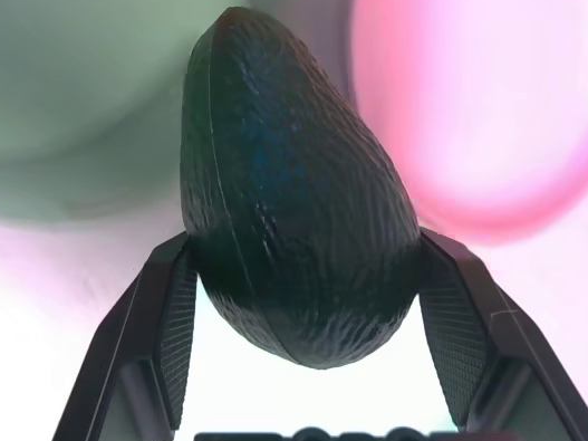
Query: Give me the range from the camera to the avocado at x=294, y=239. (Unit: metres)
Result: 0.099 metres
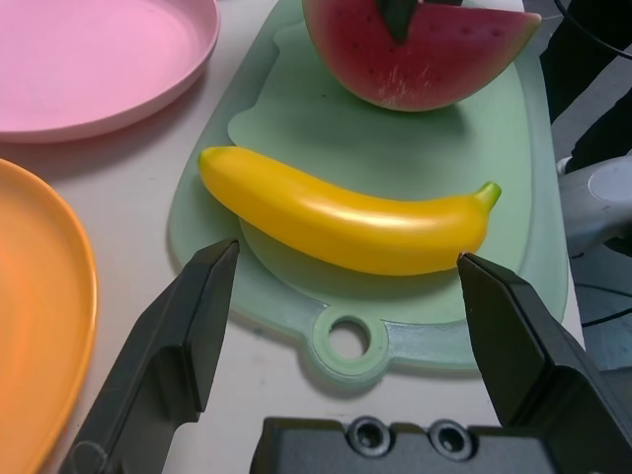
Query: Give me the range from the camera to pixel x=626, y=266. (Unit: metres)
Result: 1.149 metres
